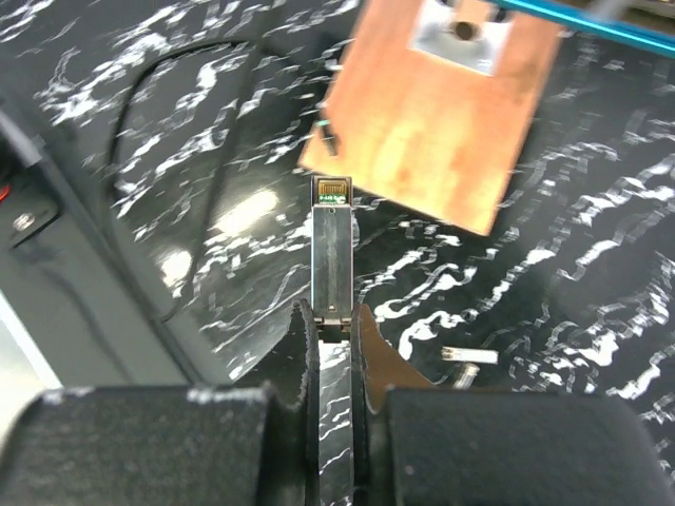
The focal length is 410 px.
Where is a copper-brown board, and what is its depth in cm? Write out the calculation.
Pixel: (429, 131)
Endpoints: (343, 63), (525, 132)
Size in the image = sqrt((525 - 343)**2 + (132 - 63)**2) = 195 px
Real size ~ 22.2 cm
Depth = focal length * real size / size in the image = 410 * 22.2 / 195 = 46.7 cm
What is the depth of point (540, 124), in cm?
47.6
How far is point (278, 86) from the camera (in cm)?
48.5
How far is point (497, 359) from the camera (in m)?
0.46
